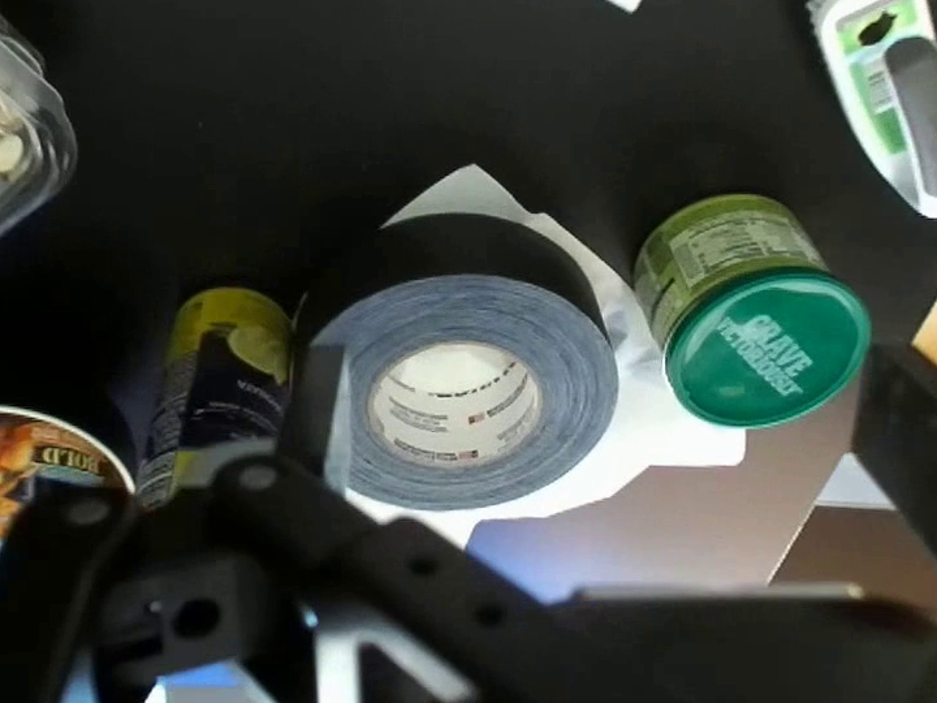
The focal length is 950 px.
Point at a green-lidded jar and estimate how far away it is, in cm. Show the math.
Location: (756, 318)
Endpoints: (668, 219), (815, 408)
Apparent span = √((815 − 668)² + (408 − 219)²) = 239 px
True span ≈ 10.5 cm
Distance = focal length × true span / apparent span = 950 × 10.5 / 239 = 41.7 cm
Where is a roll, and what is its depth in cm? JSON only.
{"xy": [456, 305], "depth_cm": 40.7}
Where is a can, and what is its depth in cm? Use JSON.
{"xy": [219, 418], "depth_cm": 38.1}
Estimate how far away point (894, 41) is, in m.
0.35
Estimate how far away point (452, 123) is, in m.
0.40
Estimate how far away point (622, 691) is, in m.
0.07
